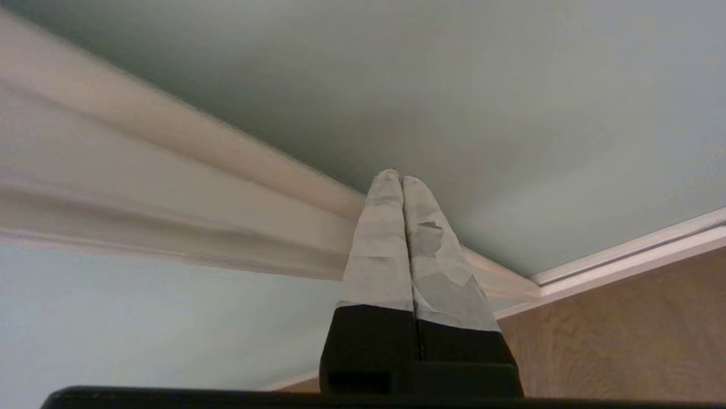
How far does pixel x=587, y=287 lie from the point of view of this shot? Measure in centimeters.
71.9 cm.

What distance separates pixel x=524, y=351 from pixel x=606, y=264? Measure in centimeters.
Just about 24.5 cm.

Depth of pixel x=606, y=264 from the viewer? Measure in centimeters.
Approximately 69.2 cm.

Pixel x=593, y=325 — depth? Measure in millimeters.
723 mm, roughly.

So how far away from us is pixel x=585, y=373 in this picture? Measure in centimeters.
That's 70.9 cm.

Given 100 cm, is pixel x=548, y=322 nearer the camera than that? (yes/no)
yes

